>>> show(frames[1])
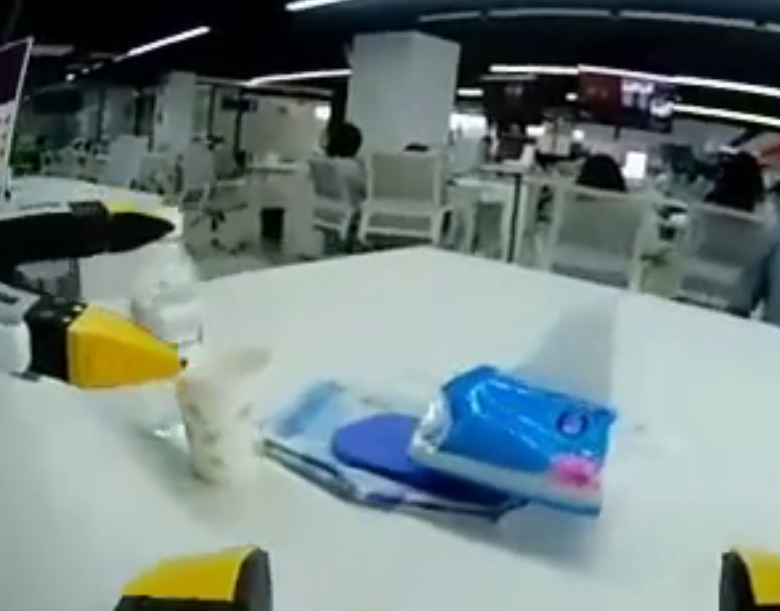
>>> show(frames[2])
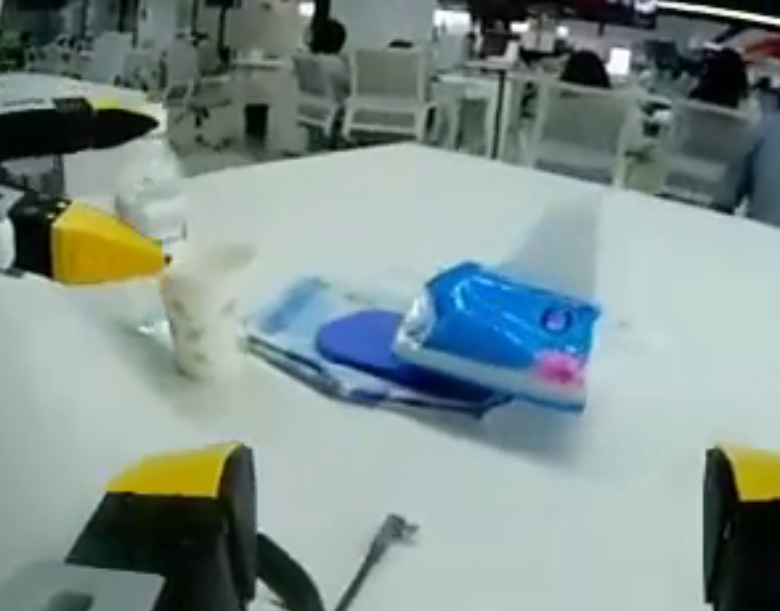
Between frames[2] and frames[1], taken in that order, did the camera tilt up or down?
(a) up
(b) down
(a) up

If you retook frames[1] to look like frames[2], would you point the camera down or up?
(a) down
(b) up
(a) down

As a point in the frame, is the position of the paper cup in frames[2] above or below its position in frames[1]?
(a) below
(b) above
(b) above

